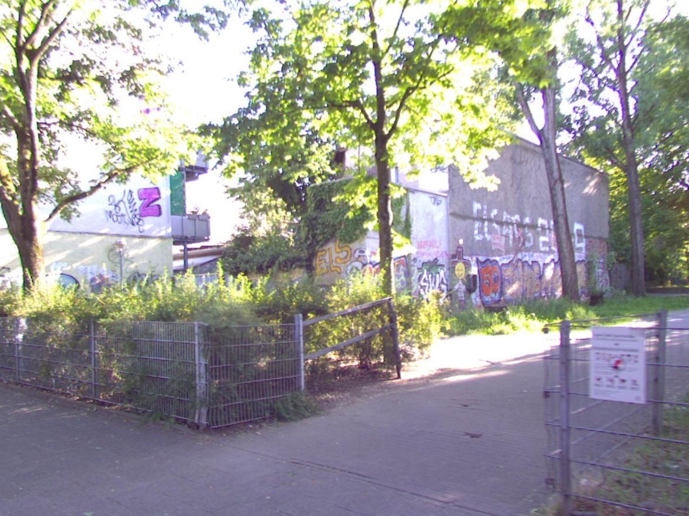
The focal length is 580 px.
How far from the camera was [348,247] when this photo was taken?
18.7 meters

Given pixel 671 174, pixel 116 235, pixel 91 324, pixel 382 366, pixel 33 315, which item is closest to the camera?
pixel 91 324

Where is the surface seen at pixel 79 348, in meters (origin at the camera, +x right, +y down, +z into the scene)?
(-3.61, 1.19, 7.80)

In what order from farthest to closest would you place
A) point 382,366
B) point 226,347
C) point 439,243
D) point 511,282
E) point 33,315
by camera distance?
point 511,282, point 439,243, point 382,366, point 33,315, point 226,347

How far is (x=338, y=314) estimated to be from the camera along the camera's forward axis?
7.98 metres

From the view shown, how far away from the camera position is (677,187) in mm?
41381

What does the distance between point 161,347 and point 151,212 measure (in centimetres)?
2013

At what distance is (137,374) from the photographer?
672 centimetres

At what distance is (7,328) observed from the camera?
9.31 meters

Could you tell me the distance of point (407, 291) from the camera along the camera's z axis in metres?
10.0

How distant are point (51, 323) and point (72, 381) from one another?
101 cm

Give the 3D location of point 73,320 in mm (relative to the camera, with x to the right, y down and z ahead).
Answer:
(-3826, 856, 8100)

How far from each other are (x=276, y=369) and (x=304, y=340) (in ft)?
1.65

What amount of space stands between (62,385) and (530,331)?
11997 millimetres

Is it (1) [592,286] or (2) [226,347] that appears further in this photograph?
(1) [592,286]

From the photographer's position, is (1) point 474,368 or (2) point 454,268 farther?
(2) point 454,268

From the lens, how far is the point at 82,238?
2302 centimetres

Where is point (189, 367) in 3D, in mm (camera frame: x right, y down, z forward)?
(-1642, 1127, 6097)

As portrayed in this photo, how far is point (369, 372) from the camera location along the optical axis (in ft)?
31.3

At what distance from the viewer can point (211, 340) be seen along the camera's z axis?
19.5 feet

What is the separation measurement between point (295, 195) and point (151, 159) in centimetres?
2001

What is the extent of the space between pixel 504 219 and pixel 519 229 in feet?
4.98
